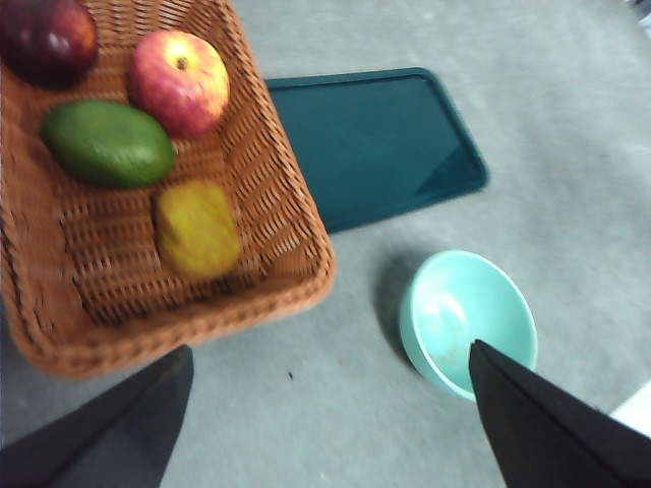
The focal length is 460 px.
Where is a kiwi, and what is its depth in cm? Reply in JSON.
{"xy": [195, 229], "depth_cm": 30.9}
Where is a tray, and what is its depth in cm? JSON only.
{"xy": [376, 142], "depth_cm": 47.6}
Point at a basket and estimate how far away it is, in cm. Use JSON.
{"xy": [296, 194], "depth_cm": 34.2}
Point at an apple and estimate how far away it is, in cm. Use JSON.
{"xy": [180, 80], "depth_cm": 32.4}
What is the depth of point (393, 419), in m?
0.369
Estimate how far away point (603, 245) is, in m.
0.562
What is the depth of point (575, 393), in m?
0.454
